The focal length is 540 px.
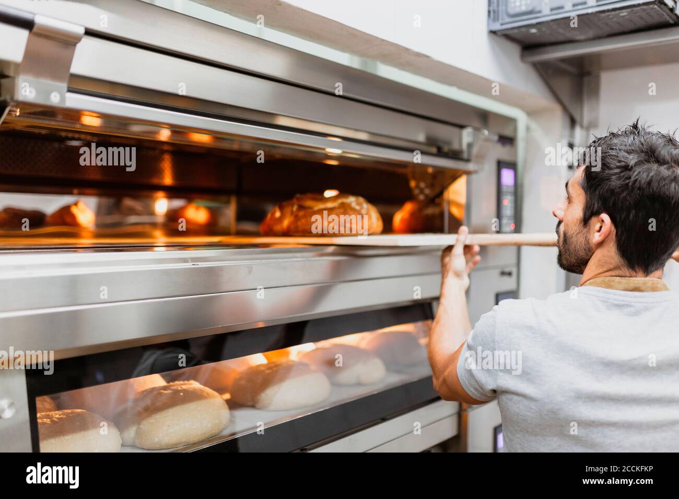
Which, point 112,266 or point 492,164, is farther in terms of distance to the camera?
point 492,164

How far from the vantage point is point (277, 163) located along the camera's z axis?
1.55m

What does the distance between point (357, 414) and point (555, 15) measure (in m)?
1.09

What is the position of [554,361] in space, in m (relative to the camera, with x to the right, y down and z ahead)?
(0.31, 0.16, 0.78)

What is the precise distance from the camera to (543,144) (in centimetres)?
186

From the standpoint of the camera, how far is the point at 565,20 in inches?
53.2

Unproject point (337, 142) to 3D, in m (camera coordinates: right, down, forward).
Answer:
(-0.01, -0.23, 1.16)

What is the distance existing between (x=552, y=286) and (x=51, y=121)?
1593mm

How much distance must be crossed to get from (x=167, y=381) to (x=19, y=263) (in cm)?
34

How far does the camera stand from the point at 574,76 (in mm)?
1833

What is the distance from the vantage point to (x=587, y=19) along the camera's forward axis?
53.1 inches

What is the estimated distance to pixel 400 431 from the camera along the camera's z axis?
132cm

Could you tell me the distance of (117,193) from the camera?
4.05 ft

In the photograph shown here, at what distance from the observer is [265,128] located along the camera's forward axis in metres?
1.03

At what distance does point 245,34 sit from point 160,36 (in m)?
0.18

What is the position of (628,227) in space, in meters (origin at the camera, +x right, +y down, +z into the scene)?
(0.44, -0.03, 0.83)

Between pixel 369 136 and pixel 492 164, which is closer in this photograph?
pixel 369 136

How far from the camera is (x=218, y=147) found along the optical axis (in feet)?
3.67

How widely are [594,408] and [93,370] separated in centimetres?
76

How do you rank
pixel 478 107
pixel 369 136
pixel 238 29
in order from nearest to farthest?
pixel 238 29 < pixel 369 136 < pixel 478 107

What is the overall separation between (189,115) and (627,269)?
0.75m

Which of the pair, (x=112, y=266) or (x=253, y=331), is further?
(x=253, y=331)

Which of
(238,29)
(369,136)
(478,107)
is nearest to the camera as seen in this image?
(238,29)
